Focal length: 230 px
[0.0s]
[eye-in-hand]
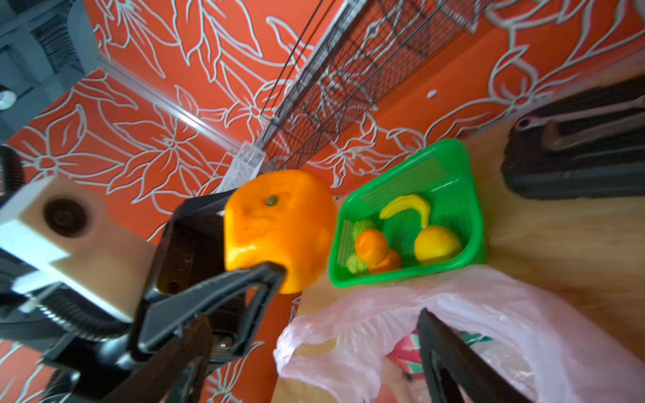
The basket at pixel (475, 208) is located 35.4 centimeters from the end effector's fingertips.
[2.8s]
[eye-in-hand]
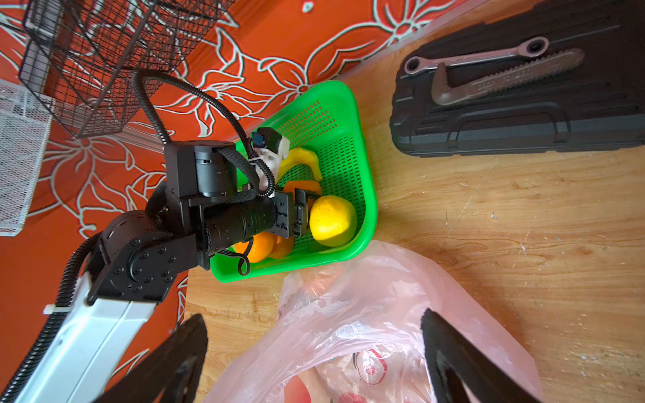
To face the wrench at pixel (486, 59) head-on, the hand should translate 19.5 centimeters to the right and 10.1 centimeters up.
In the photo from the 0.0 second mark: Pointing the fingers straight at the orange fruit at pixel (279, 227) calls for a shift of 1.7 centimeters to the left and 2.1 centimeters up.
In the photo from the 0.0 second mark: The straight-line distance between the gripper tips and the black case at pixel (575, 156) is 41.2 centimeters.
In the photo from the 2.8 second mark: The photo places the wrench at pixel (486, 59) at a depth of 25.2 centimeters.
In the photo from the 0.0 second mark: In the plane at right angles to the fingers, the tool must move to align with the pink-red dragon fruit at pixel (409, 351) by 15.1 centimeters to the right and 28.0 centimeters down.
